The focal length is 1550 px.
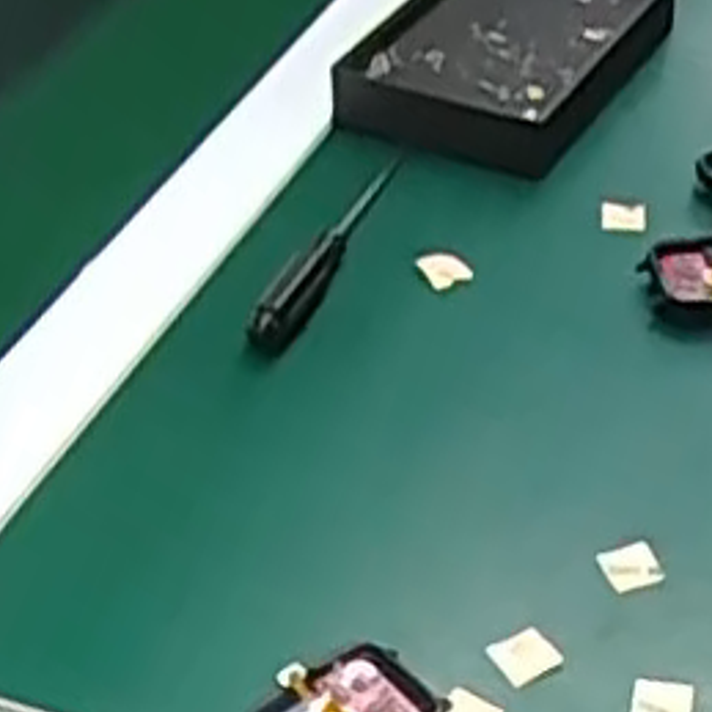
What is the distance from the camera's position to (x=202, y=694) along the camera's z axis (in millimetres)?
647

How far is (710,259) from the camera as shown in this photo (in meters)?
0.53

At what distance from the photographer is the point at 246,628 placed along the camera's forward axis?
25.12 inches

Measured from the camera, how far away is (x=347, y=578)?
0.62 meters

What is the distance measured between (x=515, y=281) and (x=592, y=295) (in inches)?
1.05

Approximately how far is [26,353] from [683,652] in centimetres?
42.7

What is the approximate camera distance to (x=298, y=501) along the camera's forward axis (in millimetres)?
614

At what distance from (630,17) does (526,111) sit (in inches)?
3.66

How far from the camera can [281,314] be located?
50.2 centimetres

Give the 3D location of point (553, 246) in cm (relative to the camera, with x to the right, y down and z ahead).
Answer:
(6.9, -3.8, 54.1)

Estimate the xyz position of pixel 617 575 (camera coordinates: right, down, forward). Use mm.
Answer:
(73, 61, 426)

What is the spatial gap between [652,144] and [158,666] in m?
0.29

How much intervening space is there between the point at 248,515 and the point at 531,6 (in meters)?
0.24

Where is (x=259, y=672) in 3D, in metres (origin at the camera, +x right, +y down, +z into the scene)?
(-0.040, 0.131, 0.640)

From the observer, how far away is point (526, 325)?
533mm

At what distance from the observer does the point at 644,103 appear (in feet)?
2.04

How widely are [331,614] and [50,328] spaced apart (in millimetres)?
214

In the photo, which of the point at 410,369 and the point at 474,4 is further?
the point at 474,4

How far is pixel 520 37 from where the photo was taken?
2.087 feet

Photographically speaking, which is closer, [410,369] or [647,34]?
[410,369]

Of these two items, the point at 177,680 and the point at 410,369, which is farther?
the point at 177,680
